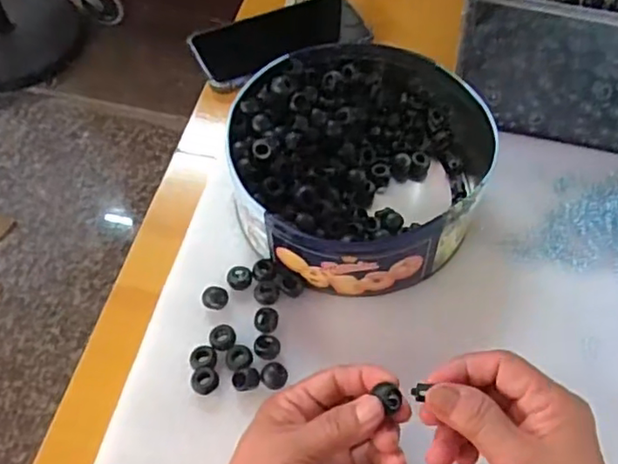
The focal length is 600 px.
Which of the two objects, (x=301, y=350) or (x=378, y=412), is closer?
(x=378, y=412)

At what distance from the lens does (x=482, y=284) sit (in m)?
0.445

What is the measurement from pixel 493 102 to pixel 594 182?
4.23 inches

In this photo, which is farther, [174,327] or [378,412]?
[174,327]

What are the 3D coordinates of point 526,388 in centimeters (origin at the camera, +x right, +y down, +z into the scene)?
(11.1, 8.0, 30.4)

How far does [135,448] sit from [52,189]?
0.811 meters

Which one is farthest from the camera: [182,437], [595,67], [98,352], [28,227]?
[28,227]

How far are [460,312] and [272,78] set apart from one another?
221 mm

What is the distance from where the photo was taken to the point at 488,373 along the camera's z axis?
31.3 cm

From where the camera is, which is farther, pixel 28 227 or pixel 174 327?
pixel 28 227

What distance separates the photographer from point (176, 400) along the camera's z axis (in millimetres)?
398

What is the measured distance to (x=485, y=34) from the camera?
0.520 meters

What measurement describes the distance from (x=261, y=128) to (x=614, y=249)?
28.6cm

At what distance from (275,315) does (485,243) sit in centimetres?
17.3

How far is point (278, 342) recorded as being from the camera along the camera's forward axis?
40.8 centimetres

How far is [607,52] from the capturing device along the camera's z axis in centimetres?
49.4

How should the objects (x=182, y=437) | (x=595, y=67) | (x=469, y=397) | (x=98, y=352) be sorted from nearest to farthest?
1. (x=469, y=397)
2. (x=182, y=437)
3. (x=98, y=352)
4. (x=595, y=67)

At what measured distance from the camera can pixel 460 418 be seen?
30.3 centimetres

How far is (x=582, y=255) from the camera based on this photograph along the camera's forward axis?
0.455 meters

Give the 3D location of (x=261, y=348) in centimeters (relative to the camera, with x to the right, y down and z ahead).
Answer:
(-3.1, 7.8, 40.8)

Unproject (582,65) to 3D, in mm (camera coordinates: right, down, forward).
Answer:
(228, -138, 491)

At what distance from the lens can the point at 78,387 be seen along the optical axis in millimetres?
418

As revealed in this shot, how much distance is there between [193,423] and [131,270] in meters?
0.132
